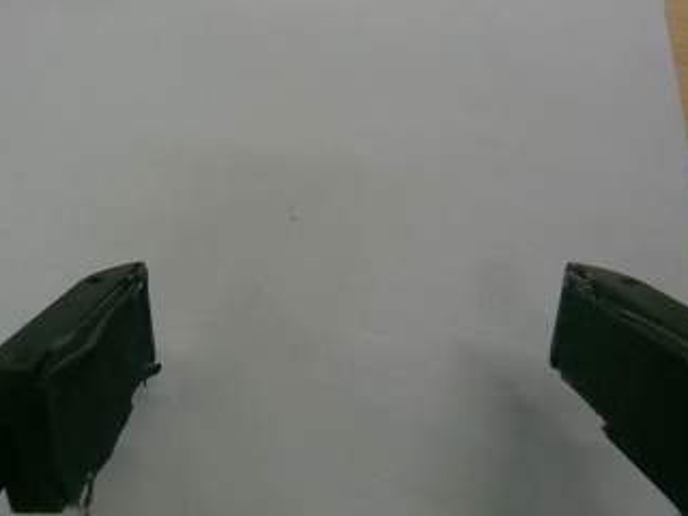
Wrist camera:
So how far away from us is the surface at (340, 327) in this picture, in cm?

11.7

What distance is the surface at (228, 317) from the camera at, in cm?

11.5

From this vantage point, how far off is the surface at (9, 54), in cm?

15.7

